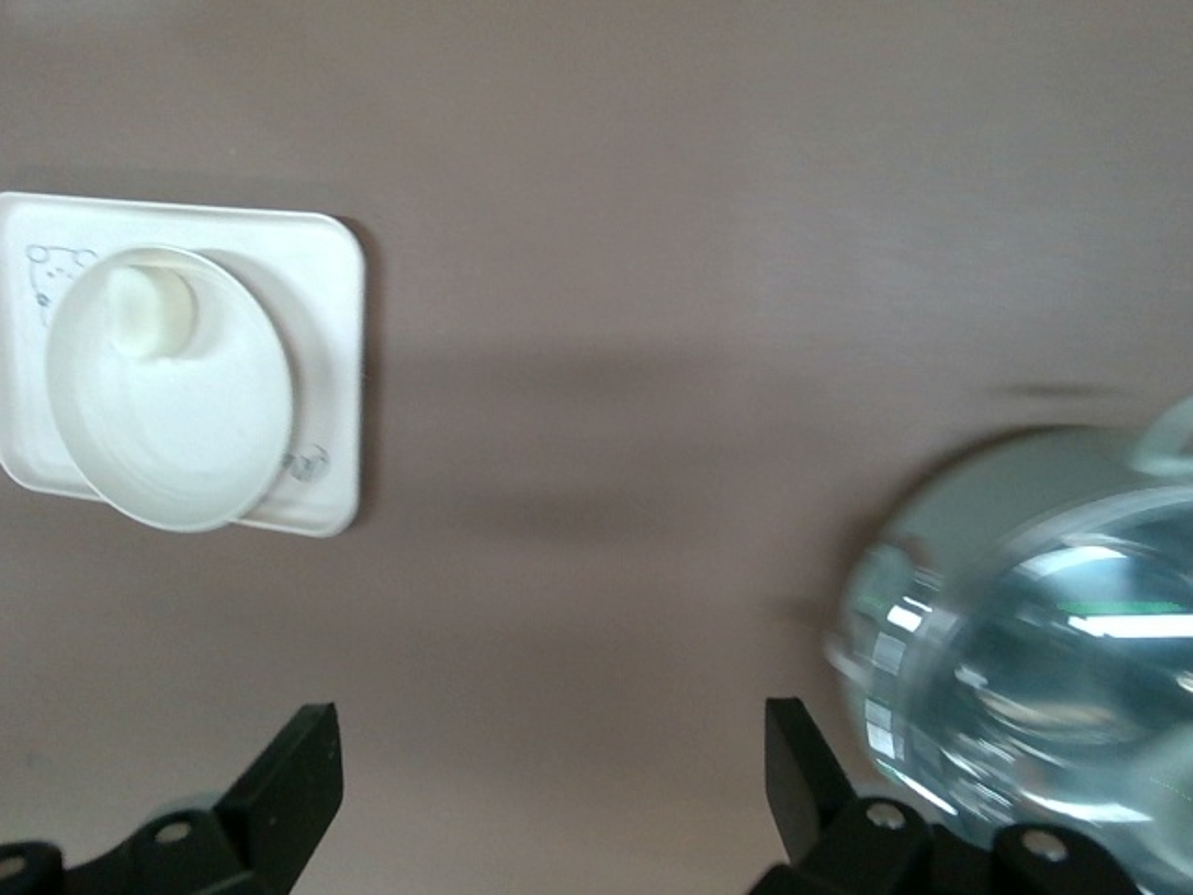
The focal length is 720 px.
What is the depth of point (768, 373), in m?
0.440
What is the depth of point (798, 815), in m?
0.122
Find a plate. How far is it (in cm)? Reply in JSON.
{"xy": [176, 437], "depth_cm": 52.9}
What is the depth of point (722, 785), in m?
0.497
